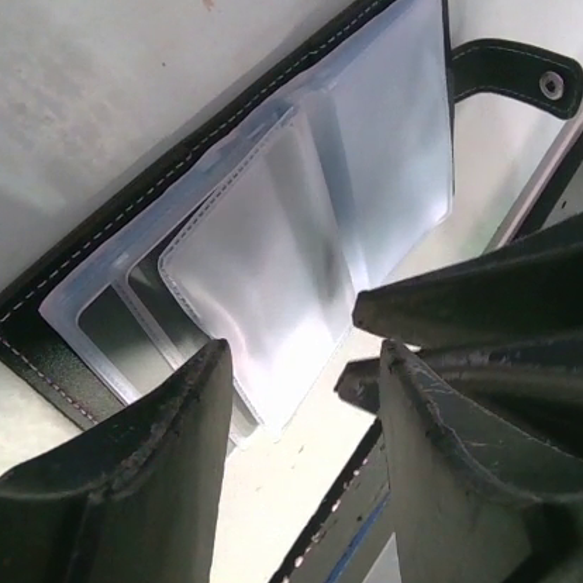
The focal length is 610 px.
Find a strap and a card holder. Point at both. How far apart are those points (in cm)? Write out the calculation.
Strap: at (516, 71), depth ~ 20.9 cm
Card holder: at (126, 318), depth ~ 13.7 cm
Difference across the image ~ 13.9 cm
Depth difference = 20.9 - 13.7 = 7.2 cm
Straight-line distance = sqrt(difference across the image**2 + depth difference**2) = sqrt(13.9**2 + 7.2**2) = 15.7 cm
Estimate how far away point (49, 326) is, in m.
0.125
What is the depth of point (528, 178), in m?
0.331
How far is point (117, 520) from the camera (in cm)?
5.9
